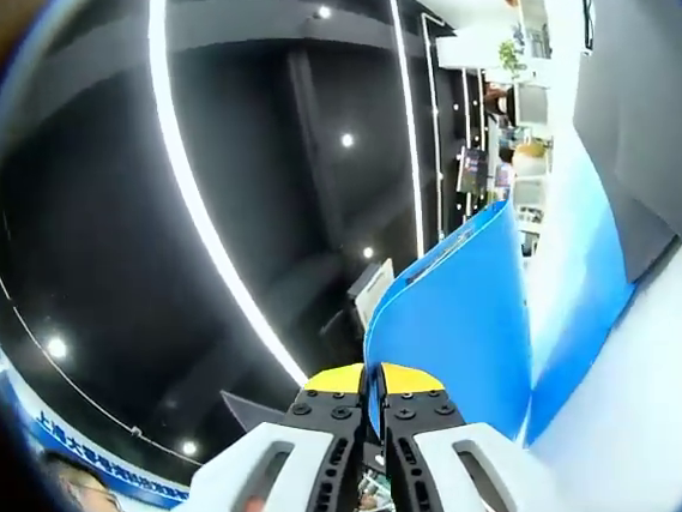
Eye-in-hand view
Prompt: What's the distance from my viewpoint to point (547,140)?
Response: Around 73.3 inches

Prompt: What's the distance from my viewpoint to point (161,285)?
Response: Around 74.2 inches

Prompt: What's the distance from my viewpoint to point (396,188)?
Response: Around 162.9 inches

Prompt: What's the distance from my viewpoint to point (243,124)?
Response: Around 84.4 inches

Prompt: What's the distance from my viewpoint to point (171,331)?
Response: Around 78.7 inches

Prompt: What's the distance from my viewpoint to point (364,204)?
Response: Around 144.4 inches

